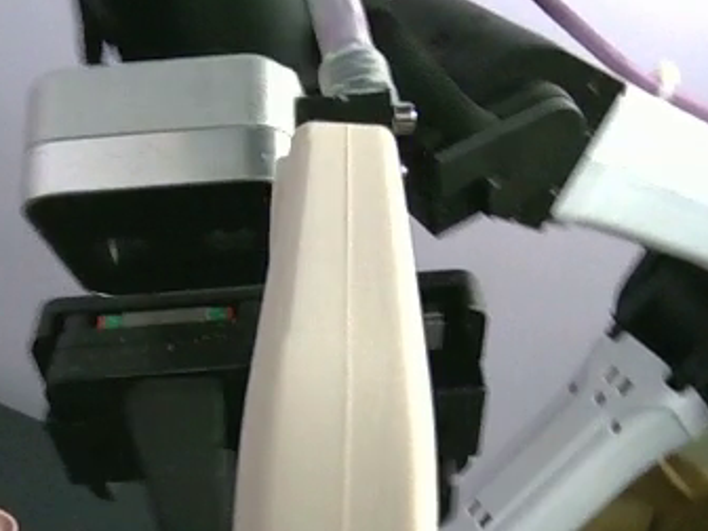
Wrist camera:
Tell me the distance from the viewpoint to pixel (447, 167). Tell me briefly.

24.1 cm.

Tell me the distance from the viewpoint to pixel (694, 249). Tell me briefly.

36.2 cm.

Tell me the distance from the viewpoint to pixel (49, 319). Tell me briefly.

17.6 cm.

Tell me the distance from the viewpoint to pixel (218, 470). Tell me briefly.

15.1 cm.

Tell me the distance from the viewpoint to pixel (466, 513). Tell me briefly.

45.3 cm.

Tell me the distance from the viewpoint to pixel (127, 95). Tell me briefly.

12.7 cm.

